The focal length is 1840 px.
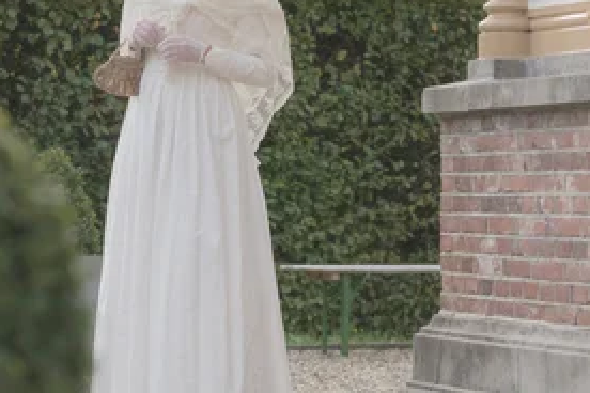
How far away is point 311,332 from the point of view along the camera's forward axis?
12.4 m

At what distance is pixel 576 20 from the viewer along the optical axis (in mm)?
6515

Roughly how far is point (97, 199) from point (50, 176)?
224 centimetres

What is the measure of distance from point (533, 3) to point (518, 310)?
1136mm

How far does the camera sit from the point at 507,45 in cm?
672

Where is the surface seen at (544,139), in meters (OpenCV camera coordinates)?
(0.84, -0.19, 6.28)

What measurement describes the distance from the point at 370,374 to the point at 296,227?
1618 mm

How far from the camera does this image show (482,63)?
264 inches

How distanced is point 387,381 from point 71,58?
2.58 m

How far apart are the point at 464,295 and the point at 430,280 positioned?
229 inches

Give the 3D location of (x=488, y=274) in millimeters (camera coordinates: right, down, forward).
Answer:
(684, 275, 6616)

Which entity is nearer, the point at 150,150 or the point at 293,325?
the point at 150,150

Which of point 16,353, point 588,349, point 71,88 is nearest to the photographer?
point 16,353

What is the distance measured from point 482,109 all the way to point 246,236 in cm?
100

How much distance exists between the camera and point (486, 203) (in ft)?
21.7

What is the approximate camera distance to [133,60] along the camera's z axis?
23.0 feet

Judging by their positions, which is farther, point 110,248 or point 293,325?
point 293,325

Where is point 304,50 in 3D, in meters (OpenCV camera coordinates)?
(0.06, -0.93, 11.71)

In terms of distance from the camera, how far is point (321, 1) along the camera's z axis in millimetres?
11708

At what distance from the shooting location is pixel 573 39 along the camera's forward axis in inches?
257

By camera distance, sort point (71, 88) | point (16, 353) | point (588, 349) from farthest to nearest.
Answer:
point (71, 88) > point (588, 349) > point (16, 353)

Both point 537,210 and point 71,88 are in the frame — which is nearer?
point 537,210

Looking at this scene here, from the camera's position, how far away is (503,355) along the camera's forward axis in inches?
252
